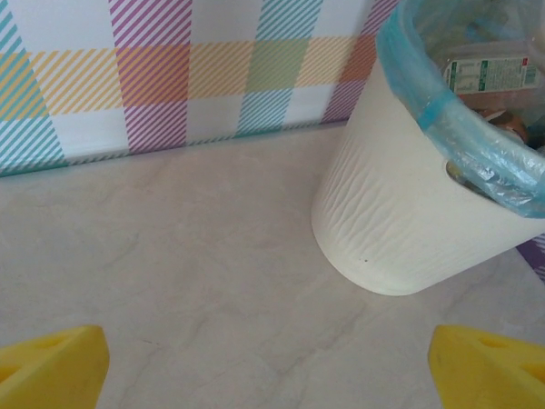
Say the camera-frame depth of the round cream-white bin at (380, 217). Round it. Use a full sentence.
Measured from the camera, the round cream-white bin at (380, 217) is 0.38 meters away.

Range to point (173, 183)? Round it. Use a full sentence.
Point (173, 183) lies at roughly 0.52 meters from the camera.

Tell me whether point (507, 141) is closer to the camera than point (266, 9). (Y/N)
Y

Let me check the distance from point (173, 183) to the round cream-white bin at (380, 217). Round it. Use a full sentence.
As the crow flies, point (173, 183) to the round cream-white bin at (380, 217) is 0.30 meters.

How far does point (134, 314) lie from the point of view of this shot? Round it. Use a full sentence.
The range from the camera to point (134, 314) is 0.41 meters.

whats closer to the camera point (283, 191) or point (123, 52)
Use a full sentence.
Comparing point (283, 191) with point (123, 52), the nearer to the camera is point (123, 52).

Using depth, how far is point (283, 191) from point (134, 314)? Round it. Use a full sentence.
The vector from point (283, 191) to point (134, 314) has a length of 0.27 meters.

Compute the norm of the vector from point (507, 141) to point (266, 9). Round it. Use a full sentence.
Measured point to point, point (507, 141) and point (266, 9) are 0.32 meters apart.

